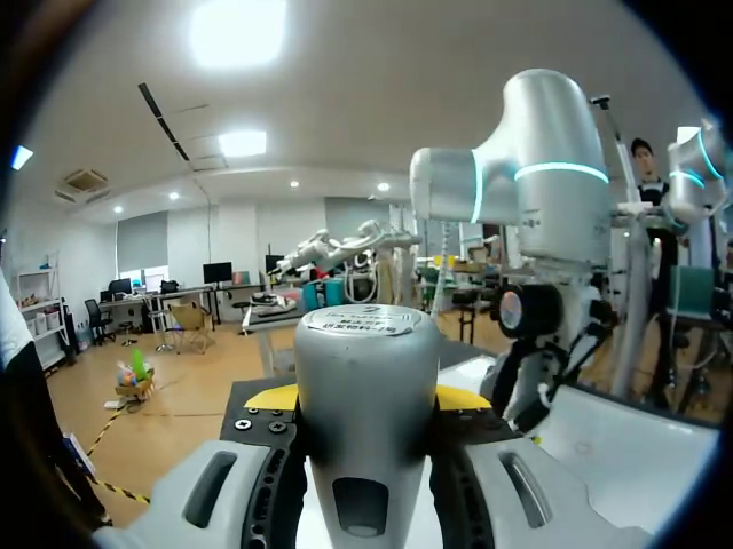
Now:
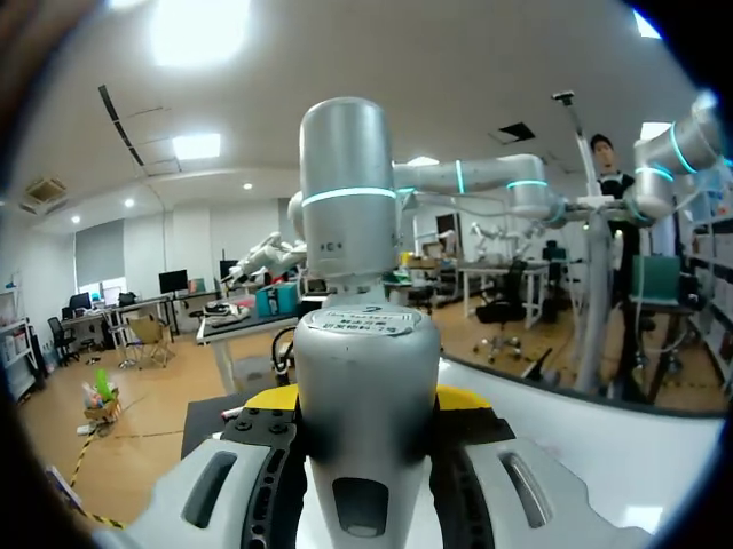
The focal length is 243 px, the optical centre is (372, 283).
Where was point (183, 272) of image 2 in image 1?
[228, 264]
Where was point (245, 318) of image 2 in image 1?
[292, 309]
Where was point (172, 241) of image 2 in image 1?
[217, 234]
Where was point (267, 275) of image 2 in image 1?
[313, 270]
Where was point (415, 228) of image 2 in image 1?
[461, 232]
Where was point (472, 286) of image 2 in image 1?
hidden
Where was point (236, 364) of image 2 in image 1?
[277, 355]
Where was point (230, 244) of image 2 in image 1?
[277, 239]
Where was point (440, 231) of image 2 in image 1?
[485, 236]
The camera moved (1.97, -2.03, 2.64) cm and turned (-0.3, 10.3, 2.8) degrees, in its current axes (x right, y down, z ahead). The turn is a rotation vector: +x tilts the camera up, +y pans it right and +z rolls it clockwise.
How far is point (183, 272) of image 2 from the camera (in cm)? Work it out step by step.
Same point in image 1: (228, 264)
Lens distortion: too large to triangulate
Estimated depth ~ 349.7 cm
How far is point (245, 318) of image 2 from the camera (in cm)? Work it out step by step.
Same point in image 1: (292, 309)
Lens distortion: too large to triangulate
Estimated depth ~ 131.6 cm
